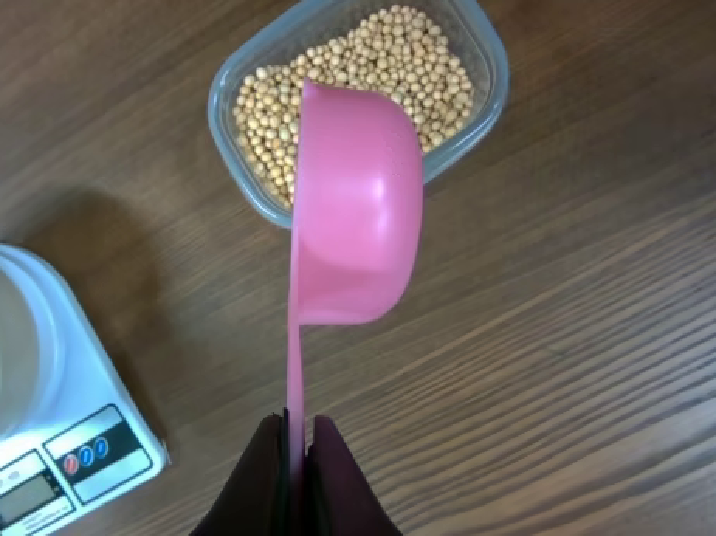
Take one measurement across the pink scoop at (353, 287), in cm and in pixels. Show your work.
True span ≈ 2.9 cm
Opposite edges: (291, 283), (402, 291)
Span in pixels = √((402 - 291)² + (291 - 283)²) = 111 px
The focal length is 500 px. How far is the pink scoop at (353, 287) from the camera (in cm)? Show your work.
Distance from the camera = focal length · true span / span in pixels = 500 · 2.9 / 111 = 13.1 cm
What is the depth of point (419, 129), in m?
0.30
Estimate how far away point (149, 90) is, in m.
0.37
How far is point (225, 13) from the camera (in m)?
0.36
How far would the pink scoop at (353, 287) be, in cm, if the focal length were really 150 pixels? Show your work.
Distance from the camera = focal length · true span / span in pixels = 150 · 2.9 / 111 = 3.9 cm
